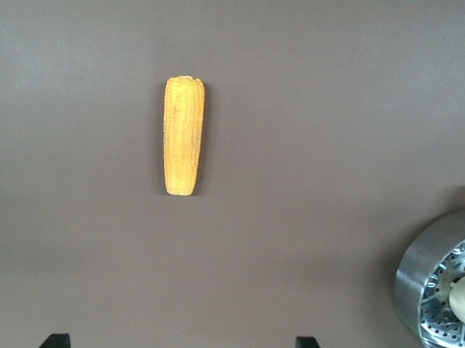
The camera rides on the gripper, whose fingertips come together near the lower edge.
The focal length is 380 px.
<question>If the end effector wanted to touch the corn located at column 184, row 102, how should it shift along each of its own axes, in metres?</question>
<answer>It's 0.021 metres to the left, 0.153 metres up and 0.334 metres forward.</answer>
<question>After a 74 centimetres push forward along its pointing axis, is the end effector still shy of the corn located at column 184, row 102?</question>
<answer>no</answer>
